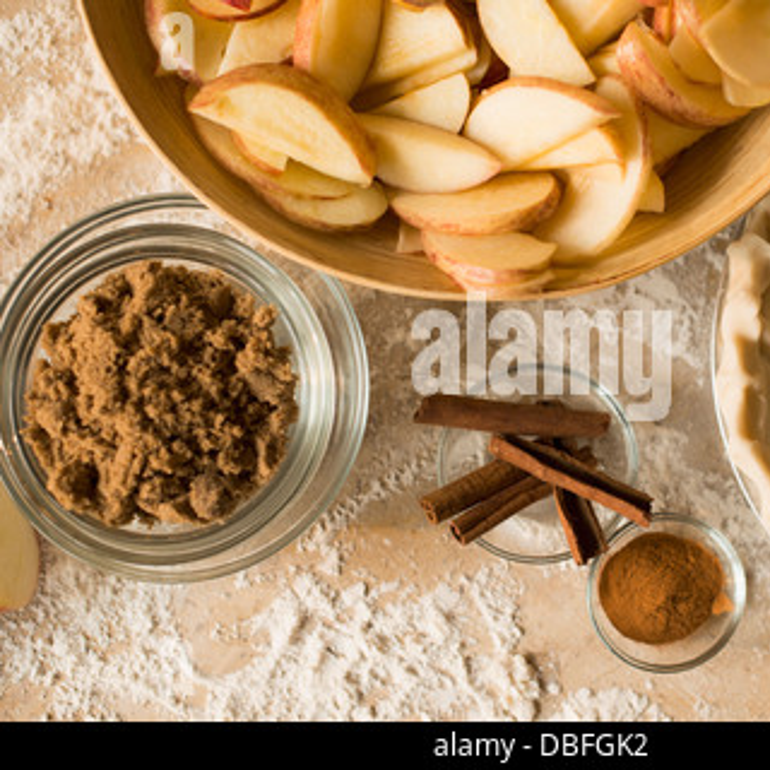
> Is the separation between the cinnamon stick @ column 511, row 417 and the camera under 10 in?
No
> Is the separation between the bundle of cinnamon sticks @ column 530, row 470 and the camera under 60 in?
Yes
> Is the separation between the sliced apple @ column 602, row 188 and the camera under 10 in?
No
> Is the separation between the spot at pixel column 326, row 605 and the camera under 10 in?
No
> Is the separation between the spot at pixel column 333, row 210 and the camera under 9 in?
No
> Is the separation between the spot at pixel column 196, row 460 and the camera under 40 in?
Yes
